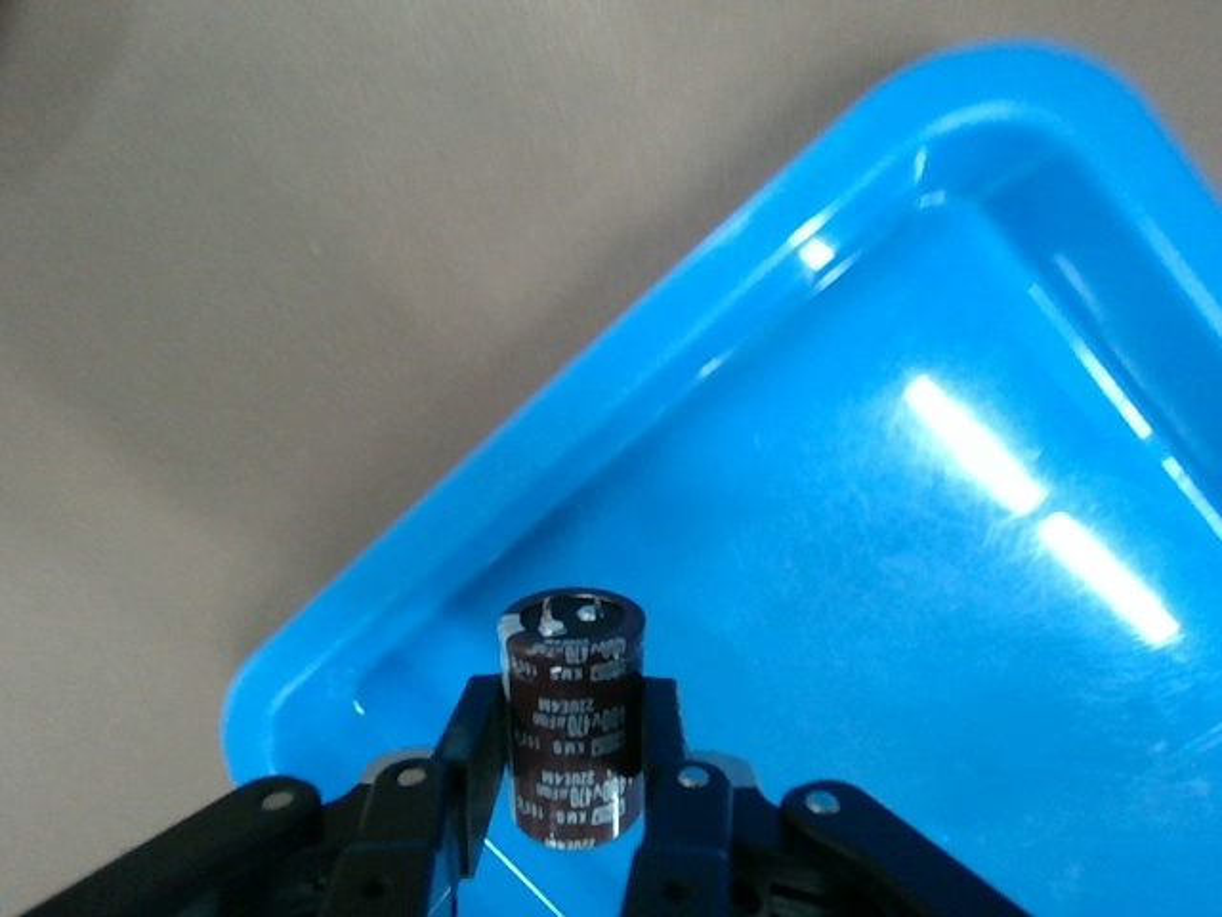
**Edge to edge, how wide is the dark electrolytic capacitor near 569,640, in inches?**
approximately 1.0 in

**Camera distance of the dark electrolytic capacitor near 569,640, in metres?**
approximately 0.139 m

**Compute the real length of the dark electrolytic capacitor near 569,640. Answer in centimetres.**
approximately 5.0 cm

